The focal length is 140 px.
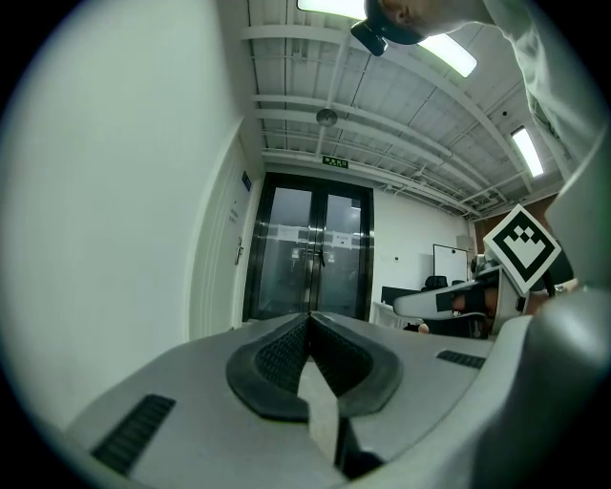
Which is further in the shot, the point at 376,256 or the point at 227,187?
the point at 376,256

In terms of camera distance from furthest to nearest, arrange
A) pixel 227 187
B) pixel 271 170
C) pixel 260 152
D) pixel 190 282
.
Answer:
pixel 271 170 > pixel 260 152 > pixel 227 187 > pixel 190 282

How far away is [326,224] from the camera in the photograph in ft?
7.528

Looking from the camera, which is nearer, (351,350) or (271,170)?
(351,350)

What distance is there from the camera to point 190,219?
732mm

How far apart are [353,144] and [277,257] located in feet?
6.472

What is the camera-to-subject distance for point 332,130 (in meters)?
1.578

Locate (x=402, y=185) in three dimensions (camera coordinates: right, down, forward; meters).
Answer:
(1.691, -1.016, 2.156)

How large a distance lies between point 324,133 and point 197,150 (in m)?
1.347

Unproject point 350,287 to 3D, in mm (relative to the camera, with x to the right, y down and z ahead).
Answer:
(711, 700, 2171)

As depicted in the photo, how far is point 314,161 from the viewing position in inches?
73.96

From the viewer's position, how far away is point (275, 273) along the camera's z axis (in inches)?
82.92

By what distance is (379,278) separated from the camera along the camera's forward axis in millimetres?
2130

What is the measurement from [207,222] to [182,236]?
0.982 ft

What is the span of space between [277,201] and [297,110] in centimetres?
135.1

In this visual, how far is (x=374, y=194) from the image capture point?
2.369 metres

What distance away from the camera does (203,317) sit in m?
0.960

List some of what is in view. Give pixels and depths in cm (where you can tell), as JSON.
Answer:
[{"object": "white door", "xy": [221, 259], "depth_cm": 125.9}, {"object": "ceiling", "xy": [382, 106]}, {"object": "glass doors", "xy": [310, 253]}]
